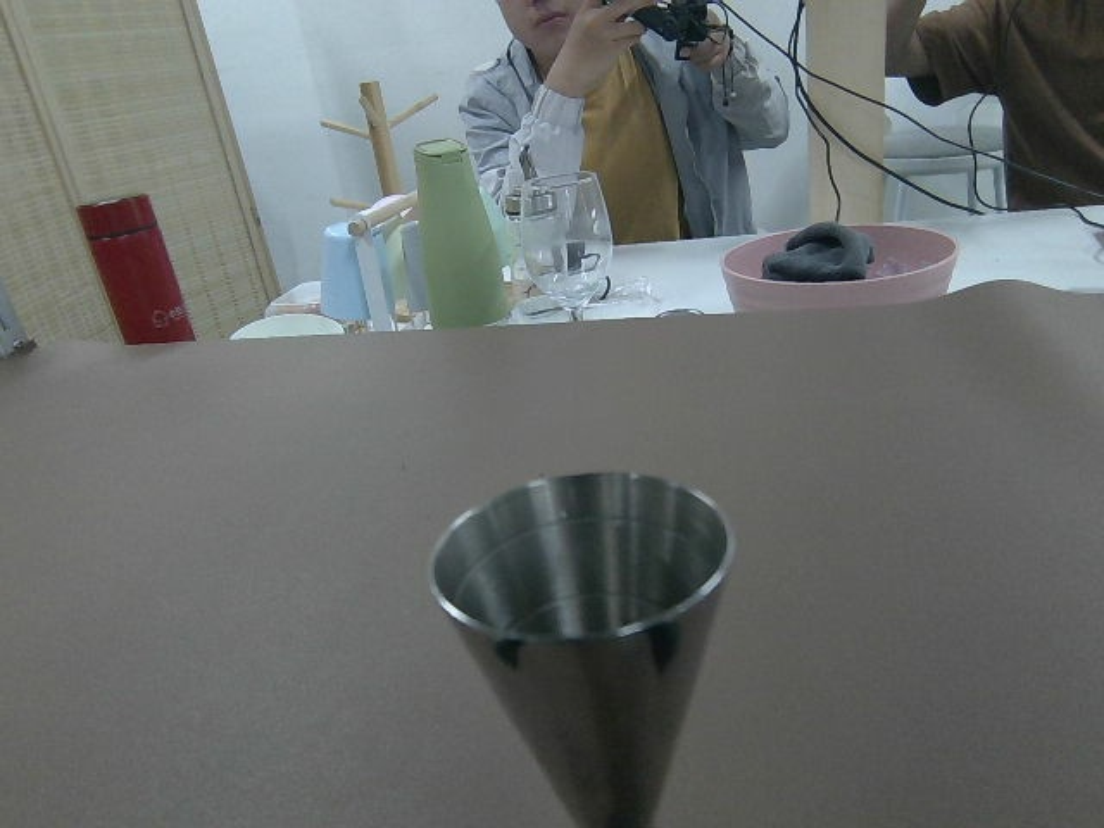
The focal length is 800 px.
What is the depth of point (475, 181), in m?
0.666
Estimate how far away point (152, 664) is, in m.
0.303
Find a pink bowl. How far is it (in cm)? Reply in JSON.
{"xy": [909, 283], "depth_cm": 61.5}
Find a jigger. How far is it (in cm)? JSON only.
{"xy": [577, 585], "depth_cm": 15.0}
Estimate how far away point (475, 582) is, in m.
0.140
